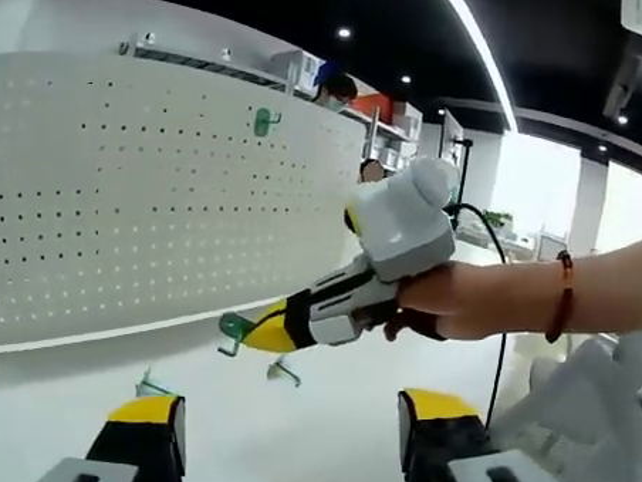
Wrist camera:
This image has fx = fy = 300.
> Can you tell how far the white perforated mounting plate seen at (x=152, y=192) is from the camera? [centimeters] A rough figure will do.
34
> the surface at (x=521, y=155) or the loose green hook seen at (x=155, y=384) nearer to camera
loose green hook seen at (x=155, y=384)
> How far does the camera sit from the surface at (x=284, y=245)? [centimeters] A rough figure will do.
54
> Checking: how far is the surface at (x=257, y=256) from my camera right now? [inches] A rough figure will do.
20
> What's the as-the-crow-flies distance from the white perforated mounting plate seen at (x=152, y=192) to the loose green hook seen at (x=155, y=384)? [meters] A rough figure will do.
0.24
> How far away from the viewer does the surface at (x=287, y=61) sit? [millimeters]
2741
